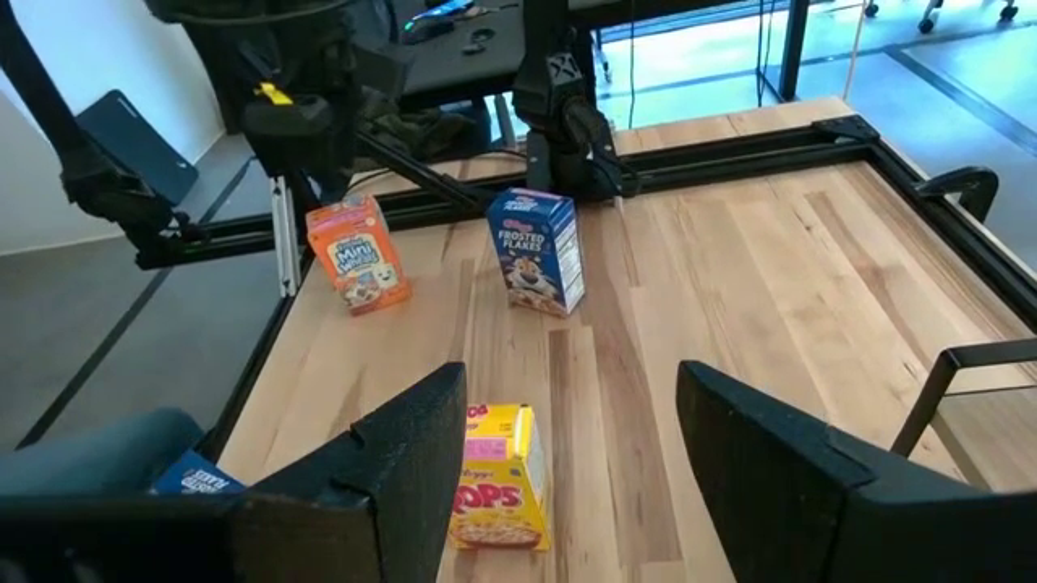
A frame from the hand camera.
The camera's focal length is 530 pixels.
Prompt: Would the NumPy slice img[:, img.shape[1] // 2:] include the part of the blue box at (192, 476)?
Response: No.

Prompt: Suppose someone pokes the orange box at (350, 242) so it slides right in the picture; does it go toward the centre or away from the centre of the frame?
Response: Toward the centre.

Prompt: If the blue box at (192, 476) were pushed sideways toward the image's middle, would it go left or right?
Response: Right.

